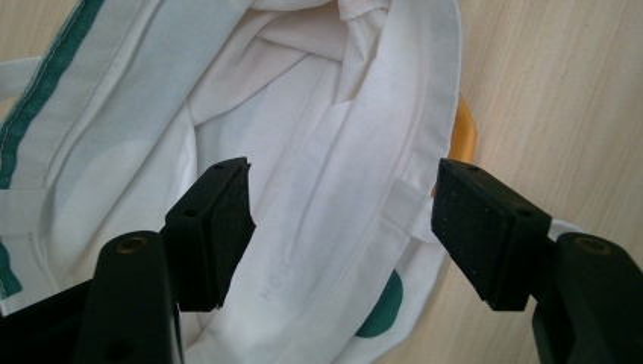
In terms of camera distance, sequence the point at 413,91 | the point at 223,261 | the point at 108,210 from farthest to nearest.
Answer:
the point at 108,210, the point at 413,91, the point at 223,261

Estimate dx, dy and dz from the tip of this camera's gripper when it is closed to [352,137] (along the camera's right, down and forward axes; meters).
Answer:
(0.009, -0.030, 0.092)

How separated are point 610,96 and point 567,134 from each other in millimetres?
34

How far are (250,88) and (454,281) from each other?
195 millimetres

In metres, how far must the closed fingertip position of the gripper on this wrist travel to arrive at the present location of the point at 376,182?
0.10

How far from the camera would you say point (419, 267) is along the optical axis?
0.20 m

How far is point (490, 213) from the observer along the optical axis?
0.255ft

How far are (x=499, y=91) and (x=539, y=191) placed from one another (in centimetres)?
7.0

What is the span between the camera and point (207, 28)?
0.642ft

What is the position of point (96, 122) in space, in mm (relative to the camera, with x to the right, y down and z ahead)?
(-128, -34, 186)

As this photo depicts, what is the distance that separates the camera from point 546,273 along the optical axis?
0.07 meters

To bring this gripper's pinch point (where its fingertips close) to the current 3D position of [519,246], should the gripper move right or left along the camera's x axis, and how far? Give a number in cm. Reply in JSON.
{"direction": "right", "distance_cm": 3.4}

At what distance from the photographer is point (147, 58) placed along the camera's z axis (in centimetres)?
18.6

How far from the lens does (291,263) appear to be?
22.9cm

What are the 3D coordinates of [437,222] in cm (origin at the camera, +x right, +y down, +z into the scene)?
(3.8, 1.3, 10.7)

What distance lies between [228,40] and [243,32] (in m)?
0.01

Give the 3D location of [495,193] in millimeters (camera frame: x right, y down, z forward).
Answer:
(43, 3, 82)

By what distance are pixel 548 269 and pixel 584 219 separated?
18.1 cm

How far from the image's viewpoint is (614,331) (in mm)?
49

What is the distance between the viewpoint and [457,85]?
16.0cm

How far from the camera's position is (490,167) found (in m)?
0.22

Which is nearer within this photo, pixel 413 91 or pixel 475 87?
pixel 413 91

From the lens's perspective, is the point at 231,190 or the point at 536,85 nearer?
the point at 231,190

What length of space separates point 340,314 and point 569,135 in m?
0.18

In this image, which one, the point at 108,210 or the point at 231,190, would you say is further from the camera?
the point at 108,210

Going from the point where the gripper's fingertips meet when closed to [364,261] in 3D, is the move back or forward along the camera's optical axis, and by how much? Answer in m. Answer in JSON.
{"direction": "forward", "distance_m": 0.082}

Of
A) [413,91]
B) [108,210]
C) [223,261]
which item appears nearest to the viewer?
[223,261]
